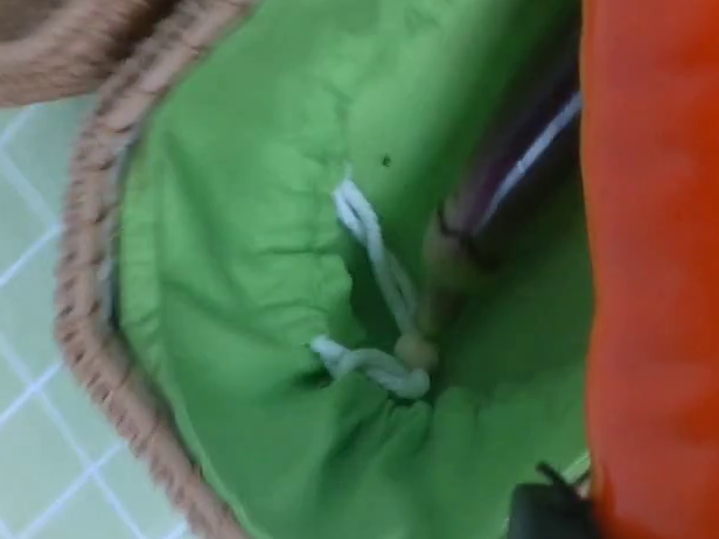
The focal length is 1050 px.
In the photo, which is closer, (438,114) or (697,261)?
(697,261)

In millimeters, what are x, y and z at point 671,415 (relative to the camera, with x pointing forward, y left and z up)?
(105, -31, -15)

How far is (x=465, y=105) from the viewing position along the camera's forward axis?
1.052 ft

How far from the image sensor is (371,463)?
290 millimetres

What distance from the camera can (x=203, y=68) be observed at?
0.29m

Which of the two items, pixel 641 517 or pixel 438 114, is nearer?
pixel 641 517

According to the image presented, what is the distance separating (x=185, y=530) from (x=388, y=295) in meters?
0.13

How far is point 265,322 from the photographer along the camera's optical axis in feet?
1.01

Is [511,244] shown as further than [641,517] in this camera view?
Yes

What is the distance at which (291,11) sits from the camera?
0.939 ft

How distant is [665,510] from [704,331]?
1.8 centimetres

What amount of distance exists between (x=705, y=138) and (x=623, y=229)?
0.01 meters

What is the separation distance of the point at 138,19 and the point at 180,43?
0.092ft

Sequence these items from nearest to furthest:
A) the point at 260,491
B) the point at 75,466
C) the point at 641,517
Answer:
the point at 641,517
the point at 260,491
the point at 75,466

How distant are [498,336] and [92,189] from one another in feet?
0.41

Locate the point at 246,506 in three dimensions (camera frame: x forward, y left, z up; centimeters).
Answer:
(27.2, 2.9, -6.2)

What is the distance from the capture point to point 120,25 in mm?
306

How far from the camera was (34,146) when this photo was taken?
15.37 inches

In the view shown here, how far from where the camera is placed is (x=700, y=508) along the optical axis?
101 millimetres

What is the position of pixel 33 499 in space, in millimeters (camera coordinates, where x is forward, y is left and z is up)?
(395, 123, -87)

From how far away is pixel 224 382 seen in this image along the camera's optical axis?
29.4cm

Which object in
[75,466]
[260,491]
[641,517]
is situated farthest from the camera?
[75,466]

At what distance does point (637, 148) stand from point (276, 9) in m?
0.19
